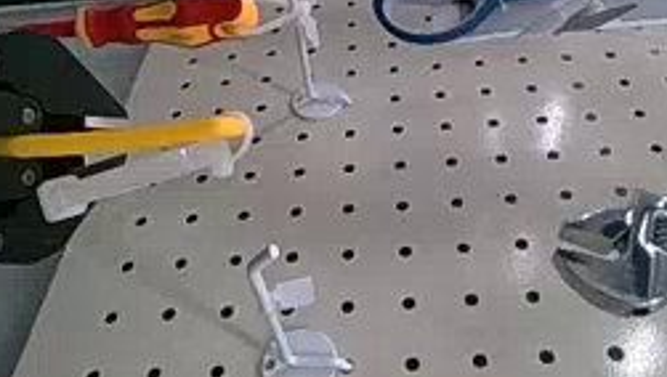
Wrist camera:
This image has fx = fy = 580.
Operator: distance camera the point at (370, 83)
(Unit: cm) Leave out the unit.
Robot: 37.7
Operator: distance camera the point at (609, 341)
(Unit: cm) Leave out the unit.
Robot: 24.8
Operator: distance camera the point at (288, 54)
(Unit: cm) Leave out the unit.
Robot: 40.8
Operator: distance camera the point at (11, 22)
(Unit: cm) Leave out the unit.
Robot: 53.6
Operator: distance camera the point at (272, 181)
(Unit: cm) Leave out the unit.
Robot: 33.2
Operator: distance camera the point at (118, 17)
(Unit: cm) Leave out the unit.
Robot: 31.6
